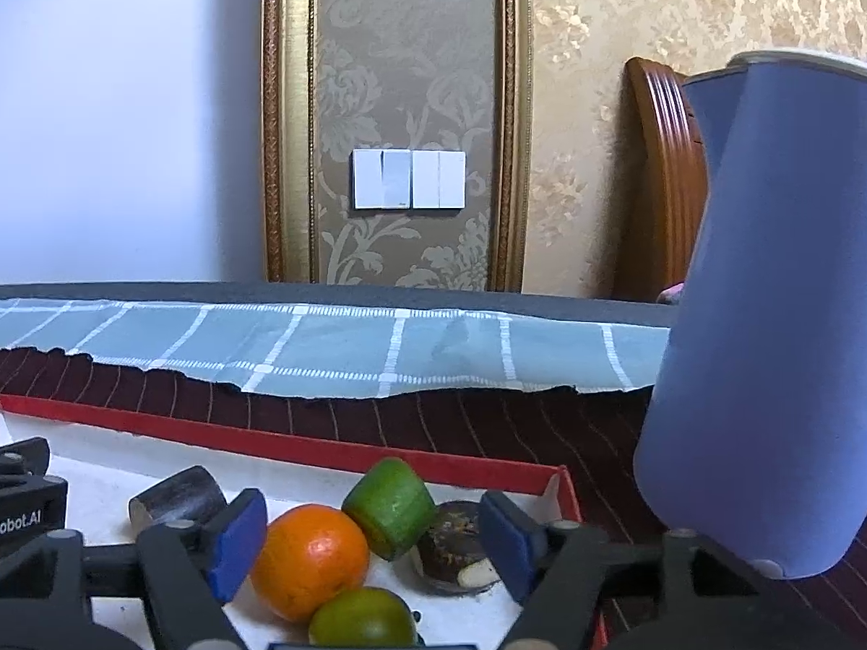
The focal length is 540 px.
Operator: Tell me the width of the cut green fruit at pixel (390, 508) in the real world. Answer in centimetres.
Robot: Around 2.8 centimetres.
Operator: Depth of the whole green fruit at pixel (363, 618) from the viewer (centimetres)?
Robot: Around 15.2 centimetres.
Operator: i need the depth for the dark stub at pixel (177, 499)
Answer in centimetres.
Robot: Around 19.9 centimetres.
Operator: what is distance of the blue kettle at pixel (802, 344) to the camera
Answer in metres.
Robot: Around 0.165 metres.
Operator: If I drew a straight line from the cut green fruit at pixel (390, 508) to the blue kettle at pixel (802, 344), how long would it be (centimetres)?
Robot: Around 17.5 centimetres.
